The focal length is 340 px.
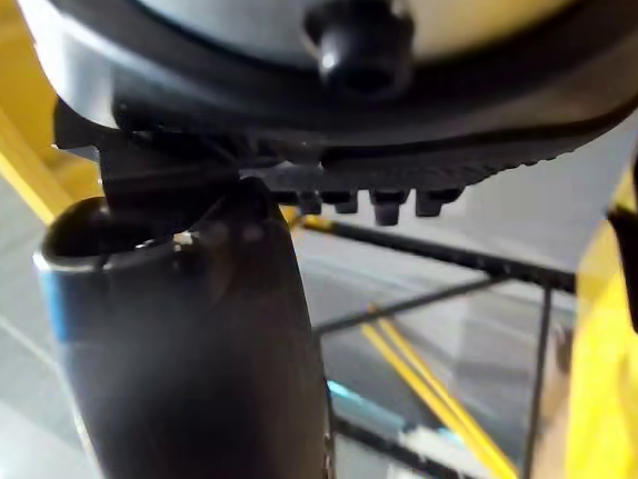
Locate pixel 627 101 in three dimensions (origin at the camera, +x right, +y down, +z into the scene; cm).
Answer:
(5.6, -2.5, 5.9)

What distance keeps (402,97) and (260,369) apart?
5.5 centimetres

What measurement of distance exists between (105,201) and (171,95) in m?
0.03

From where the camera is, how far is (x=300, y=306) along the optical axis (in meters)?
0.08

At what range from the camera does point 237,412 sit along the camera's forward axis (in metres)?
0.06

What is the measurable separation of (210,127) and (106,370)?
46mm

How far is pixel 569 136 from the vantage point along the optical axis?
6.3 cm

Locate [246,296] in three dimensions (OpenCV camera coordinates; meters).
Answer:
(-0.014, 0.011, 0.064)

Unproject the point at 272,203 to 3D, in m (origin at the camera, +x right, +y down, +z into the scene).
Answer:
(-0.010, -0.008, 0.072)

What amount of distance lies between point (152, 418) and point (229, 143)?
0.05 meters

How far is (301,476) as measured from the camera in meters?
0.08

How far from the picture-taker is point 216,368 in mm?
61

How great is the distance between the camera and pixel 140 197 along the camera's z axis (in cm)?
6.5

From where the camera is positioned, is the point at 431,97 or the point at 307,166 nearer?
the point at 431,97

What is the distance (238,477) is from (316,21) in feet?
0.26

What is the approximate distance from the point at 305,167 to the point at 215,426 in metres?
0.05

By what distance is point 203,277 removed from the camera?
0.189 feet

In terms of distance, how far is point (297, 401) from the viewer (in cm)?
7.4

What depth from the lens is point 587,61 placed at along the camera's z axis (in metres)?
0.05
